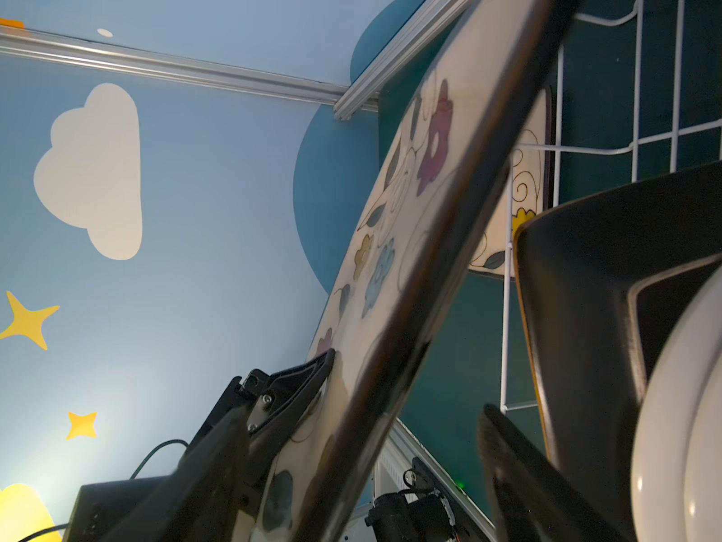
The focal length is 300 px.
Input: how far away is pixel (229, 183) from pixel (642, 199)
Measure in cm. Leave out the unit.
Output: 67.9
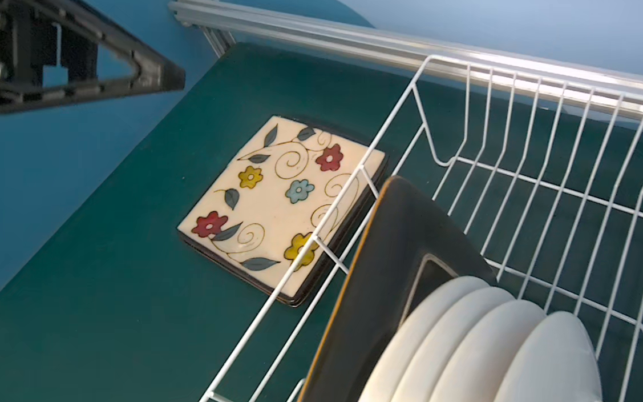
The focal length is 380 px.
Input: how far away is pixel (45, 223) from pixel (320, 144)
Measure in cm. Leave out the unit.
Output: 46.3
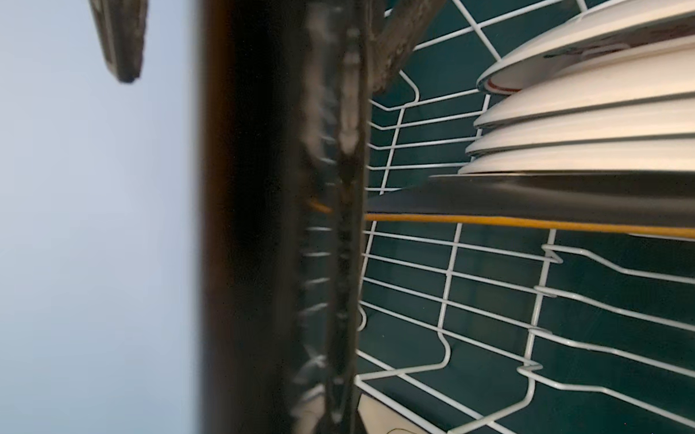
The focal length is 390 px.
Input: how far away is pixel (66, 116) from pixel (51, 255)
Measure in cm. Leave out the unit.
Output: 12.4
